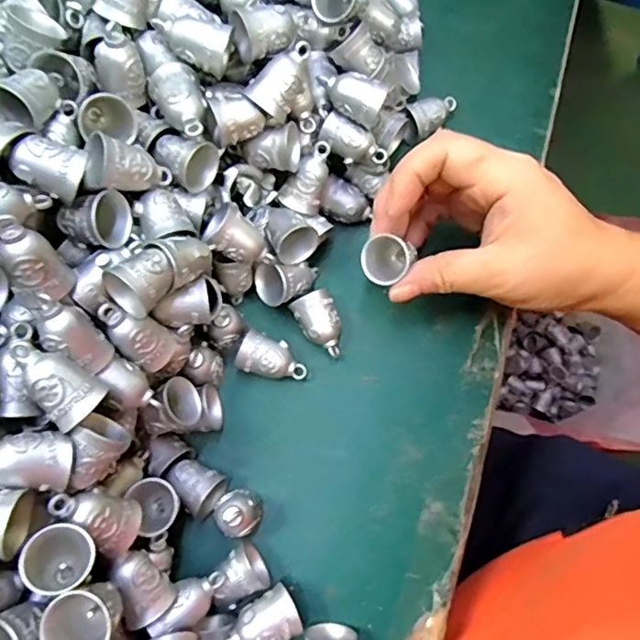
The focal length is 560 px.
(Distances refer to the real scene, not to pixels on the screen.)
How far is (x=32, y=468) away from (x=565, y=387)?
71.0 cm

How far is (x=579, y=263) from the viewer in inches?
10.27

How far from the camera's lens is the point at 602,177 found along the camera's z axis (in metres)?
1.294

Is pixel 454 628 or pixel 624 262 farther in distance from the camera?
pixel 454 628

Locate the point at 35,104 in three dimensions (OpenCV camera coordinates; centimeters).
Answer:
(-11.8, -8.9, 23.3)

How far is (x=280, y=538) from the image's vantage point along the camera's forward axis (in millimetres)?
293

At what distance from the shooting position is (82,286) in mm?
243

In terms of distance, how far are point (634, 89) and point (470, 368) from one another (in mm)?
1206

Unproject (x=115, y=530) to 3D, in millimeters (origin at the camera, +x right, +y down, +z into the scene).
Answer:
(-83, 86, 231)

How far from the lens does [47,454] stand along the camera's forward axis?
21.6 cm

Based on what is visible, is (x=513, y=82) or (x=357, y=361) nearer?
(x=357, y=361)

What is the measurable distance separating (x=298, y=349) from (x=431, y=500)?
10.8 centimetres

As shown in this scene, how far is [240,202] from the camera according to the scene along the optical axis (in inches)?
12.31

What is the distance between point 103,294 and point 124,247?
0.023m

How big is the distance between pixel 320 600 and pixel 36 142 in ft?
0.811

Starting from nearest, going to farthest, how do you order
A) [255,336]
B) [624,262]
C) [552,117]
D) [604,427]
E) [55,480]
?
[55,480] < [624,262] < [255,336] < [552,117] < [604,427]

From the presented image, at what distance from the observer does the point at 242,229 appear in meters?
0.282

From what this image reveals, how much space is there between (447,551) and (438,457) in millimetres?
47

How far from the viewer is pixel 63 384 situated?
216 millimetres

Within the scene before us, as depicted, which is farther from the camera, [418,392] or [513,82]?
[513,82]

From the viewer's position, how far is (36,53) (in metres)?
0.249

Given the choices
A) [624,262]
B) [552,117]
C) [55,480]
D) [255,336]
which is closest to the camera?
[55,480]

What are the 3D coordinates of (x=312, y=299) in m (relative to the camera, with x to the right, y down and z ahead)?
(-0.004, -0.011, 0.309)
